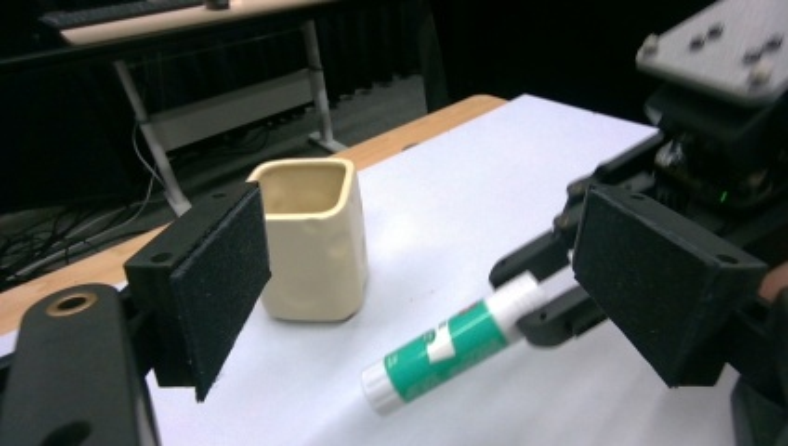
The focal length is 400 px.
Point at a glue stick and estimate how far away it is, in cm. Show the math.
Location: (459, 341)
Opposite edges: (368, 397), (541, 294)
Span in the image = √((541 - 368)² + (397 - 294)²) = 201 px
Actual span ≈ 9.2 cm
Depth = focal length · actual span / span in the image = 400 · 9.2 / 201 = 18.3 cm
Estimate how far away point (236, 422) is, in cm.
26.4
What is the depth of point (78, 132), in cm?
143.6
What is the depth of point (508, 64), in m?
1.541
